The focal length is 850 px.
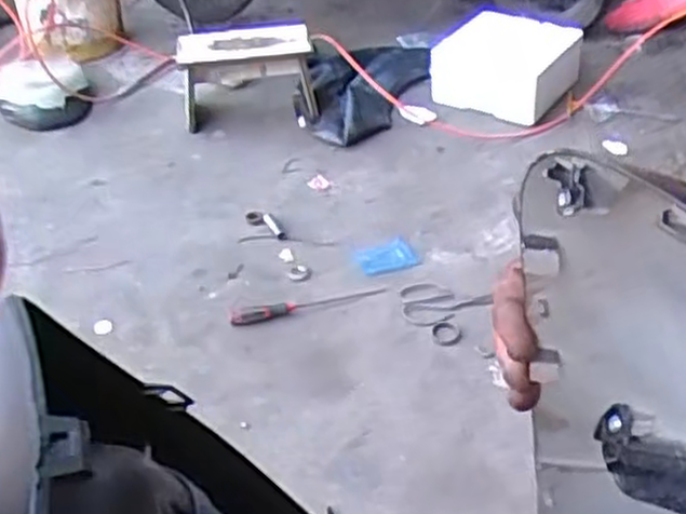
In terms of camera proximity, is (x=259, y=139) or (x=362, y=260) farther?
(x=259, y=139)

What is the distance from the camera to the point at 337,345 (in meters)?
1.558

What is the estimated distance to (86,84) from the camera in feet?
7.725

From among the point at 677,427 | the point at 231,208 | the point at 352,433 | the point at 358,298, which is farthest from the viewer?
the point at 231,208

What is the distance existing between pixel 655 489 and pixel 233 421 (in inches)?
40.76

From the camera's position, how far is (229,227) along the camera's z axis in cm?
187.8

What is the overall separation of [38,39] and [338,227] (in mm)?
1382

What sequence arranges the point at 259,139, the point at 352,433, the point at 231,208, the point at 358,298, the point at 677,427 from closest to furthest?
the point at 677,427 → the point at 352,433 → the point at 358,298 → the point at 231,208 → the point at 259,139

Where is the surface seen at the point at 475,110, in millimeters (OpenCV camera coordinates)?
(361, -398, 2299)

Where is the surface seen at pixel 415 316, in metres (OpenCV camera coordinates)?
(0.137, 0.113, 1.602)

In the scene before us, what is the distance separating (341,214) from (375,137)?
29.6cm

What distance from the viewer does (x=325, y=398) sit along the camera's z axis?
1.449 meters

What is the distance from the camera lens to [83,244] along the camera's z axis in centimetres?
179.9

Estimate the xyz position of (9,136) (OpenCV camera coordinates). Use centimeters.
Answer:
(-81.2, -29.4, 212.4)

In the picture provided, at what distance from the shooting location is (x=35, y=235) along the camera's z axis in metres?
1.774

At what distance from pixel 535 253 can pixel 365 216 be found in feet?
5.061

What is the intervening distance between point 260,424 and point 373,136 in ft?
3.039

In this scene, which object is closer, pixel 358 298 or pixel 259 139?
pixel 358 298

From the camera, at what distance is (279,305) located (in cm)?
164.2

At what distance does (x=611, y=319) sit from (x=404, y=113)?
6.002 feet

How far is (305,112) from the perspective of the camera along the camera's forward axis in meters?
2.235

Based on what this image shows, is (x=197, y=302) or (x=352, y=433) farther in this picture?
(x=197, y=302)

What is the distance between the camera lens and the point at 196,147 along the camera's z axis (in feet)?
7.118
